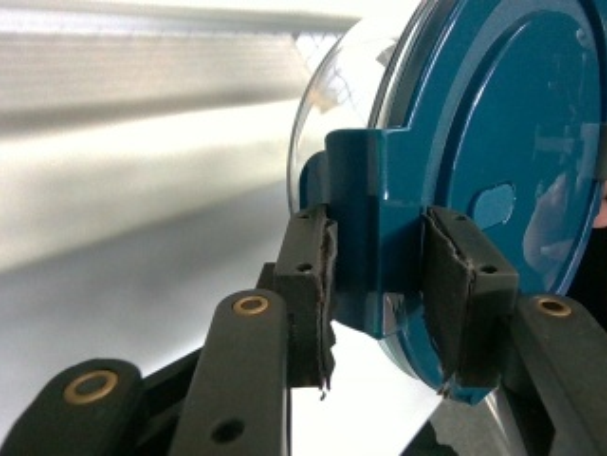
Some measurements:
Of the point at (543, 168) and the point at (346, 339), which is a longer way from the camera? Reply in plain English.
Depth comparison of the point at (543, 168) and the point at (346, 339): the farther is the point at (346, 339).
For this image, determine the depth of the point at (423, 272). Reply in plain English.
From the viewpoint of this photo, the point at (423, 272) is 10.1 cm away.
Report the depth value at the point at (203, 42). Reply in plain English.
Relative to the camera, the point at (203, 42) sits at a depth of 38.1 cm.
Find the distance between the point at (203, 42) and the point at (543, 168). Reply in plain English.
Between the point at (203, 42) and the point at (543, 168), the distance is 32.3 cm.
Depth check: which is nearer the camera, the point at (524, 67) or the point at (277, 95)? Reply in plain English.
Comparing how far the point at (524, 67) and the point at (277, 95) are from the camera, the nearer is the point at (524, 67).
Give me the depth of the point at (274, 211). Reply in plain English.
The distance between the lens and the point at (274, 211) is 36.7 cm.
How far does the point at (277, 95) sit from the point at (524, 67)? Reply in plain English.
The distance from the point at (524, 67) to the point at (277, 95) is 30.5 cm.
